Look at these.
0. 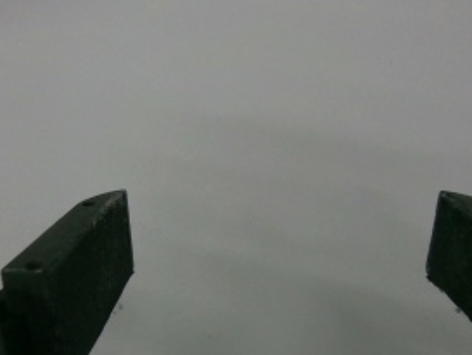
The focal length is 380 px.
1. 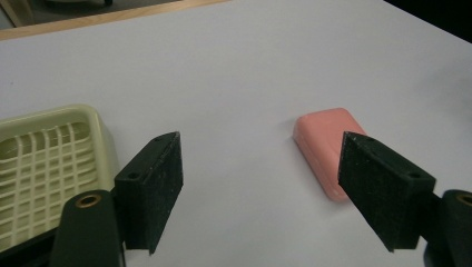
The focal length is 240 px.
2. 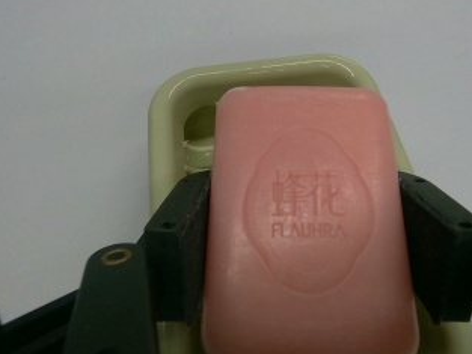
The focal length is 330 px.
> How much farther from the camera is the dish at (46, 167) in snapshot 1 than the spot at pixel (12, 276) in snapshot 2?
1.7 in
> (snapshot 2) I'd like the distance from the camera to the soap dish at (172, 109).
about 4.7 in
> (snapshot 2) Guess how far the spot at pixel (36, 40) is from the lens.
about 7.1 in
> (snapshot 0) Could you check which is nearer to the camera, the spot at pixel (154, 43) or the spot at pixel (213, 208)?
the spot at pixel (213, 208)
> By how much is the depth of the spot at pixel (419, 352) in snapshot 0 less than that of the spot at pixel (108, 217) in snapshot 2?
1.0 in
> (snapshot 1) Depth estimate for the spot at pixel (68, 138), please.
about 7.7 in
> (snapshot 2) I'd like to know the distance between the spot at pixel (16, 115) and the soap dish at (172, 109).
about 3.5 in
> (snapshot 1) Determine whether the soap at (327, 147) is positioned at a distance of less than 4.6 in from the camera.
no
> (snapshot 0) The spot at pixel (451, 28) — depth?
about 8.4 in
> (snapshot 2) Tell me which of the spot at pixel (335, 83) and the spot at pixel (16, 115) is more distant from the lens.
the spot at pixel (16, 115)
